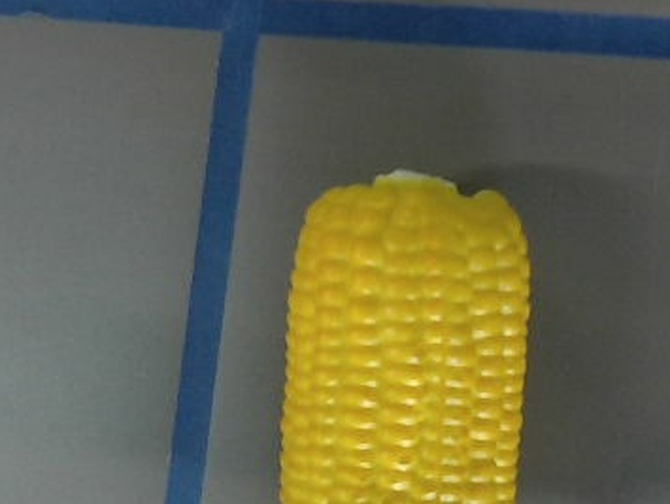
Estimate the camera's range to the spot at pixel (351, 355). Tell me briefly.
From where the picture was taken, the spot at pixel (351, 355) is about 17.3cm away.

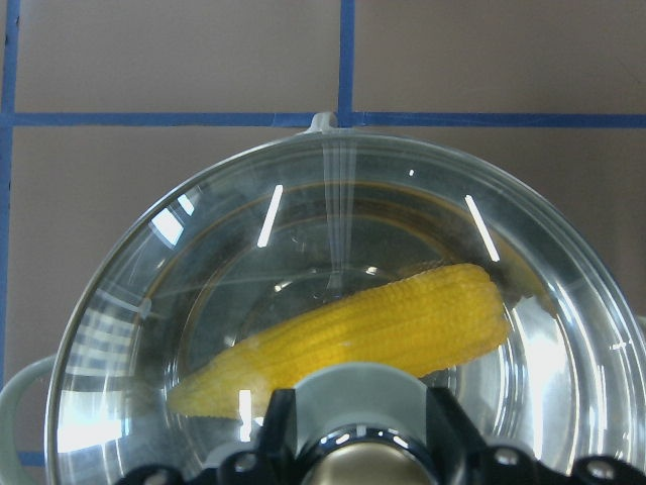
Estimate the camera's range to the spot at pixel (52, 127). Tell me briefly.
From where the picture was taken, the spot at pixel (52, 127) is about 32.8cm away.

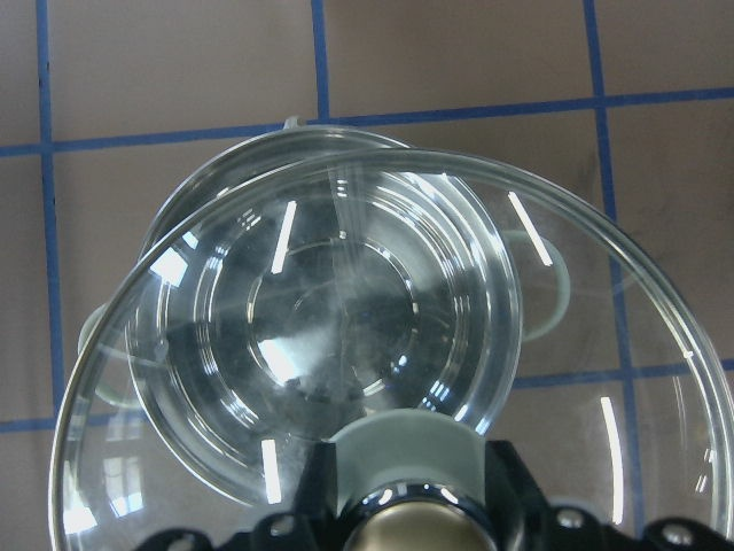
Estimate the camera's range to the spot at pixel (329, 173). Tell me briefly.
From where the picture was taken, the spot at pixel (329, 173) is about 20.9cm away.

